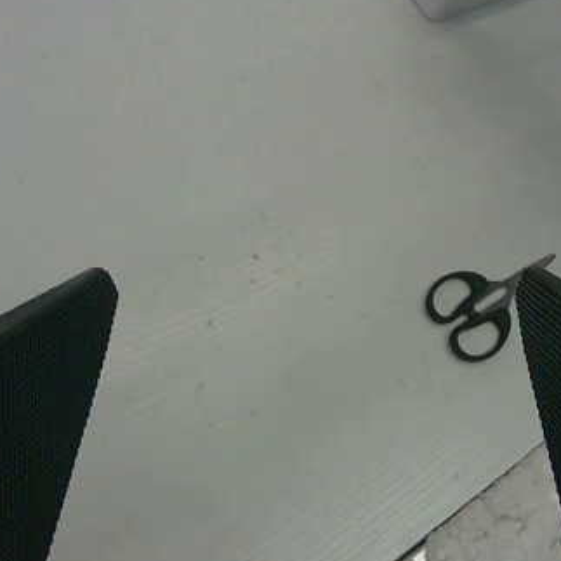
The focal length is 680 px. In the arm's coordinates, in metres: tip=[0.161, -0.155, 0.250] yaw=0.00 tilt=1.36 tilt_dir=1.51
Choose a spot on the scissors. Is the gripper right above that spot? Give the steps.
Scissors: pixel (497, 311)
Going straight down, the gripper lands at: (189, 467)
Offset right in the image ≈ 0.190 m
Offset up in the image ≈ 0.105 m
Image right, in the arm's axes = (cos(yaw), sin(yaw)) = (cos(0.00), sin(0.00)) = (1.000, 0.000)
Image up, in the arm's axes = (-sin(yaw), cos(yaw)) = (0.000, 1.000)
Move = offset right × image right + offset up × image up = 0.190 × (1.000, 0.000) + 0.105 × (0.000, 1.000) = (0.190, 0.105) m
Target = tip + move = (0.161, -0.155) + (0.190, 0.105) = (0.351, -0.050) m
Length of the move = √(0.190² + 0.105²) = 0.217 m
Lined up (within 0.02 m)? 0.217 ≥ 0.02, so no
